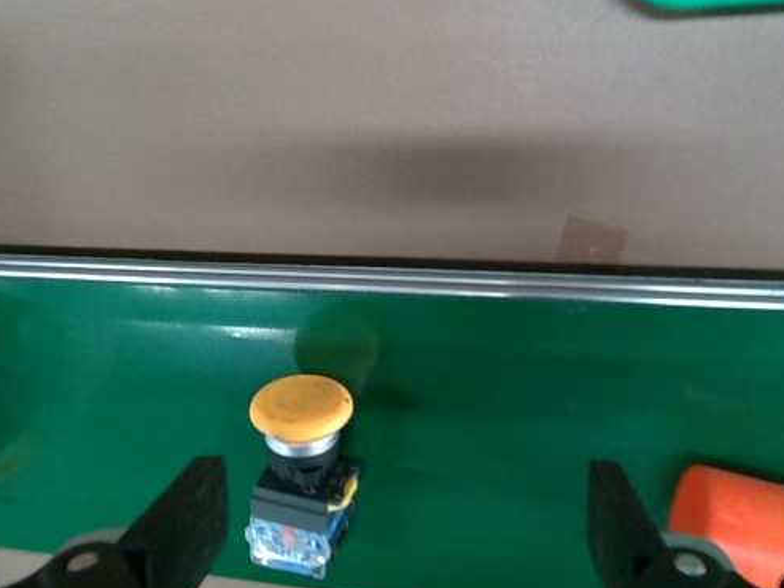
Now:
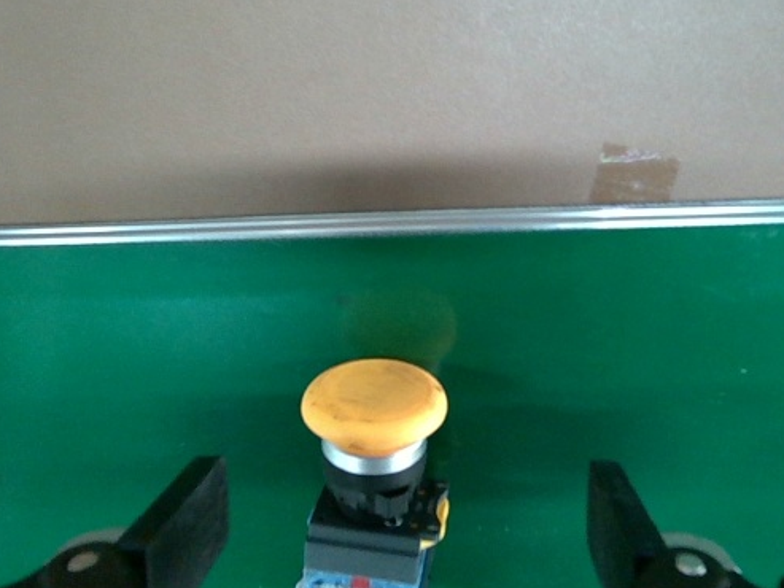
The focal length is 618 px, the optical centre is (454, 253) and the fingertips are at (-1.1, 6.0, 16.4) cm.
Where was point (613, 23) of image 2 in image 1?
[576, 125]
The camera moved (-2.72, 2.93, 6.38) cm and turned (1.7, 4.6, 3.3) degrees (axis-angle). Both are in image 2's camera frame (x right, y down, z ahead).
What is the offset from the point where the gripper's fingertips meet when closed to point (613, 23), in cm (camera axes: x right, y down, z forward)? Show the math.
In image 1: (576, 125)
Lens distortion: small
Corrected for the turn = (576, 125) rotated by (-1.7, -4.6, -3.3) degrees = (518, 140)
Parallax in y = 140 - 23 = 117 px
Pixels from centre = 140 - 253 = -113 px
Depth = (focal length * move down - pixels from centre * move ahead) / parallax = (618 * 2.93 - (-113) * 6.38) / 117 = (1810.74 - (-720.94)) / 117 = 2531.68 / 117 = 21.6 cm
Right of the camera = (x - centre x) * depth / focal length = (613 - 454) * 21.6 / 618 = 5.6 cm
Down from the camera = (y - centre y) * depth / focal length = (23 - 253) * 21.6 / 618 = -8.0 cm
From the fingertips = (right, down, depth) - fingertips = (5.6, -8.0, 21.6) - (-1.1, 6.0, 16.4) = (6.7, -14.0, 5.2) cm
Between the fingers? no
